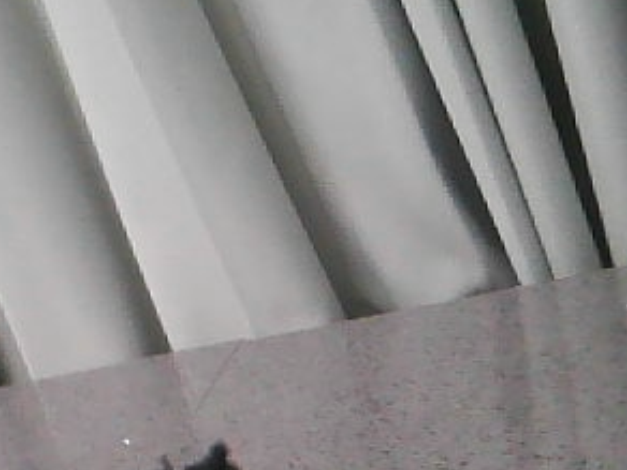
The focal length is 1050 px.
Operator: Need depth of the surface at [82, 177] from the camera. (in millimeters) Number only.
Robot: 746
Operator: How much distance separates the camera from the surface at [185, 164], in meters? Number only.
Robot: 0.685
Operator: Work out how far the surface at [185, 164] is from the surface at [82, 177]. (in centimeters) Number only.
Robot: 10.3
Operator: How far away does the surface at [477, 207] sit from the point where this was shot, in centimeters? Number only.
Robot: 69.3
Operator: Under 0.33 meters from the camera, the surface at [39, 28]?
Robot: no
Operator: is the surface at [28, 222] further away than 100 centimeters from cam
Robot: no
